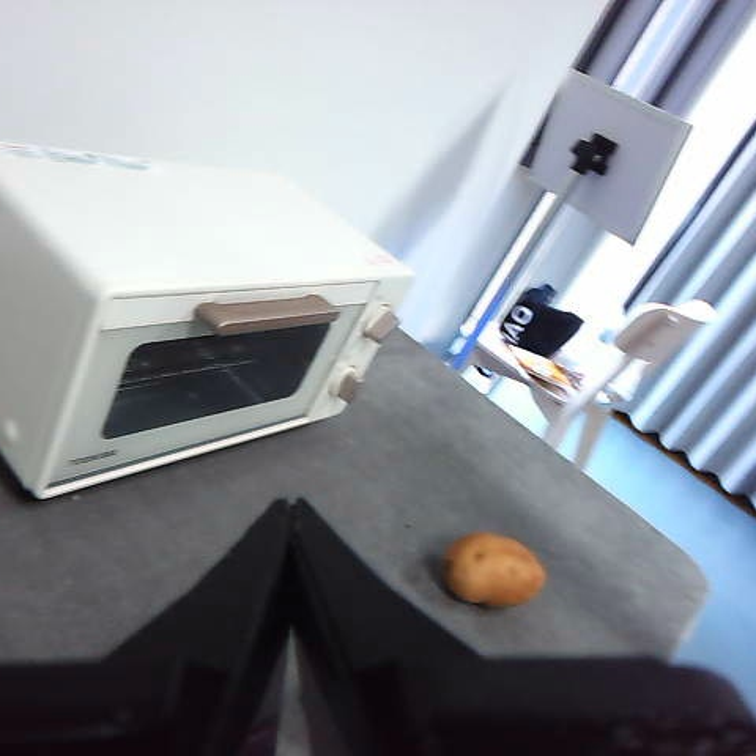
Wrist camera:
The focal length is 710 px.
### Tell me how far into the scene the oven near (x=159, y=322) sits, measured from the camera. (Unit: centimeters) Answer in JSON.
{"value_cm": 47.3}

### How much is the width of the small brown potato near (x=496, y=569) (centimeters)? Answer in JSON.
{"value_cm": 6.2}

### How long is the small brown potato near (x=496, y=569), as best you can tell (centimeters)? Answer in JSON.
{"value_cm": 9.2}

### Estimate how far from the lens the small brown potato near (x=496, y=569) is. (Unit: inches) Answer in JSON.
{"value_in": 24.4}

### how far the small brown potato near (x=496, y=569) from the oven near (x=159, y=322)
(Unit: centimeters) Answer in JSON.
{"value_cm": 36.4}

